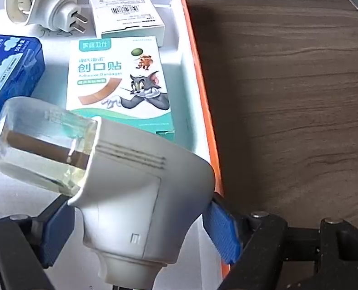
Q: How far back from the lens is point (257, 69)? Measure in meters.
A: 0.311 m
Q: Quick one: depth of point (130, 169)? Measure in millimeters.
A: 112 mm
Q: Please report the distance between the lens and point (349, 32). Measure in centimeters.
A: 37.3 cm
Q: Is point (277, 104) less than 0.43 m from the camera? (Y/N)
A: Y
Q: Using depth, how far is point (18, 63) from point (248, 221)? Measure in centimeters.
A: 21.3 cm
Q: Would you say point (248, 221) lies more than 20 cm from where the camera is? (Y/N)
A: N
